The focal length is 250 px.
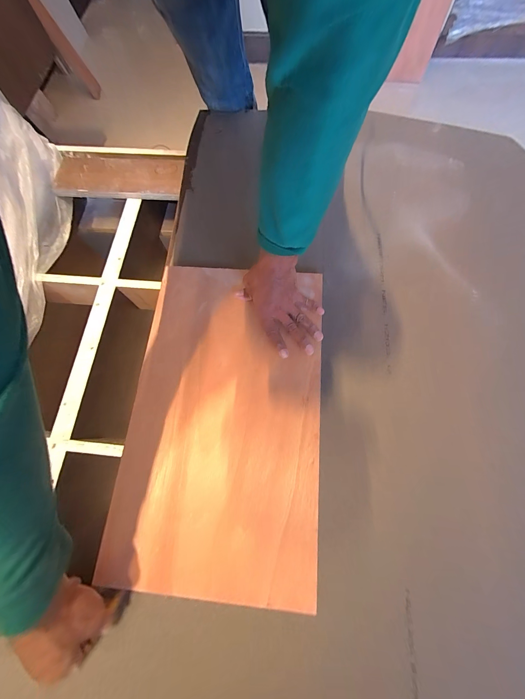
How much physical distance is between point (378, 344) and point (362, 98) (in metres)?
0.371

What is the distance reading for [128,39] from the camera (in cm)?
141.4

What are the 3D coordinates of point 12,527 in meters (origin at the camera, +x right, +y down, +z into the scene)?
(-0.206, 0.146, 0.207)

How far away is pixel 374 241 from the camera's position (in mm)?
555

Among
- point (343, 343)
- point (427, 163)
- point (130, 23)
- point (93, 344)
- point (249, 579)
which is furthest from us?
point (130, 23)

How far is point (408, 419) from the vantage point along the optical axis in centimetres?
43.8

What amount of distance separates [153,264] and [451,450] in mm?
809

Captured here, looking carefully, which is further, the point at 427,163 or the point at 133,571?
the point at 427,163

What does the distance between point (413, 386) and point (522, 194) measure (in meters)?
0.588

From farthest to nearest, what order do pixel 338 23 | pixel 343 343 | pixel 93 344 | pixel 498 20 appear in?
pixel 498 20 → pixel 93 344 → pixel 343 343 → pixel 338 23

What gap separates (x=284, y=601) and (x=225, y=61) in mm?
1022

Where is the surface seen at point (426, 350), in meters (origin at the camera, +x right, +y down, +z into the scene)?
(0.320, 0.001, 0.490)

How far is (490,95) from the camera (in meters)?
1.234

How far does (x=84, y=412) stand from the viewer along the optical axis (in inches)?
20.39

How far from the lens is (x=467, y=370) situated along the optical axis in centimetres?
49.1

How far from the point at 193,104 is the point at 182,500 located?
2260 millimetres

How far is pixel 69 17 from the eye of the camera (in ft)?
4.030

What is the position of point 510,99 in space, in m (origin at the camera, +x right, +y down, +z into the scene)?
(1.193, -1.204, 1.208)

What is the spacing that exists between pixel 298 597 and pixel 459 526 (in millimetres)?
259

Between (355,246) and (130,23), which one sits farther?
(130,23)

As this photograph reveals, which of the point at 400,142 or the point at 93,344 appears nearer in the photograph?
the point at 93,344

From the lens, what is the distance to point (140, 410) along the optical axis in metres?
0.441

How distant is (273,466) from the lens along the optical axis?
41.0 cm
